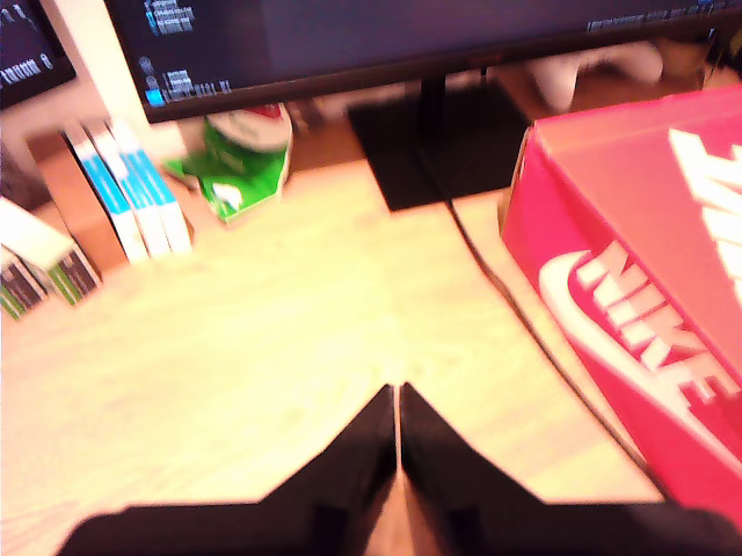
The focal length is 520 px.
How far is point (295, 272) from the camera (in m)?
0.52
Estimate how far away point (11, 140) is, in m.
0.49
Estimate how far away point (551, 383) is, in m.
0.42
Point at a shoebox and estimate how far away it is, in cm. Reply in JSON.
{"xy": [624, 272], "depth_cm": 35.5}
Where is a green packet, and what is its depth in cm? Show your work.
Pixel: (238, 178)
Edges: (204, 137), (270, 198)
Span in pixels = sqrt((270 - 204)^2 + (198 - 137)^2) = 90 px
True span ≈ 9.0 cm
Distance from the camera = focal length * true span / span in pixels = 520 * 9.0 / 90 = 52.0 cm
